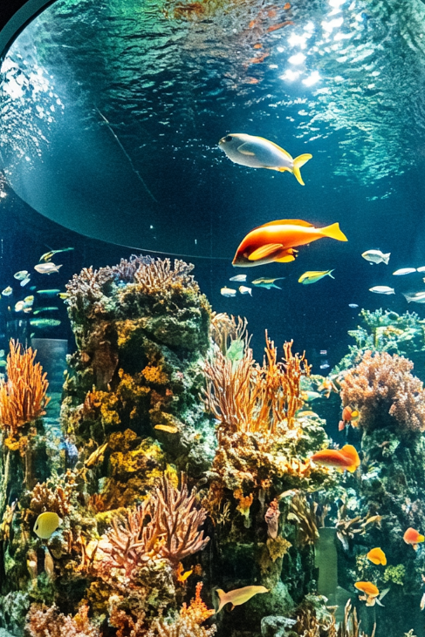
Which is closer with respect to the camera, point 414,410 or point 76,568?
point 76,568

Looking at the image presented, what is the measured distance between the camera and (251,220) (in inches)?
101

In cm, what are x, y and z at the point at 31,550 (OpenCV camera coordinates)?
(-94, 121, 246)

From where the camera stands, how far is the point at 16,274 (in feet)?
9.49

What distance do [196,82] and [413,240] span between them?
4.47 ft

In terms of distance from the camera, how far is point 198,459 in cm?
238

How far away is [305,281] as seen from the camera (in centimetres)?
264

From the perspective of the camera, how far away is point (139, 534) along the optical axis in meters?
2.20

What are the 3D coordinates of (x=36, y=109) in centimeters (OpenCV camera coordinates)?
(-103, -118, 313)

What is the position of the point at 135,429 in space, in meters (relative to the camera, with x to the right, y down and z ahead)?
(-0.39, 0.56, 2.49)

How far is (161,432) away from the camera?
245 centimetres

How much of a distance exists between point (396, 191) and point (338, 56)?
28.5 inches

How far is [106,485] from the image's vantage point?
2348 millimetres

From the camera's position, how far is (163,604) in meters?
2.10

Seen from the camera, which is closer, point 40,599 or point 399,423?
point 40,599

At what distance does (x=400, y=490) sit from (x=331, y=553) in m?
0.56

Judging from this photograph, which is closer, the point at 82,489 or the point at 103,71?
the point at 82,489

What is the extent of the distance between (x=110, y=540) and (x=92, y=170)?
209 cm

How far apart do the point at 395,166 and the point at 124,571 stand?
2.49 metres

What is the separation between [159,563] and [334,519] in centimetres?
86

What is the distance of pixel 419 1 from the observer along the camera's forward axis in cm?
276
